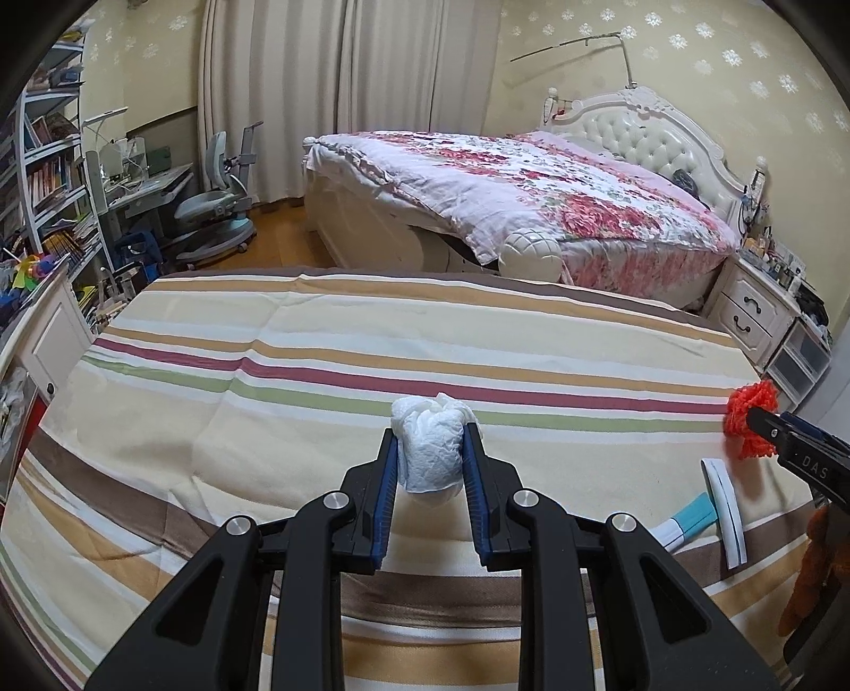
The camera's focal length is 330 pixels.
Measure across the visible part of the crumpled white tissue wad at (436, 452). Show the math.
Actual size: about 4.0 cm
Edges: (430, 397), (443, 501)
Size in pixels = sqrt((443 - 430)^2 + (501 - 397)^2) = 105 px
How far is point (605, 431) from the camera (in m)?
0.20
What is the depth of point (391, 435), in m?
0.12
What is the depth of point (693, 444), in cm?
18.5
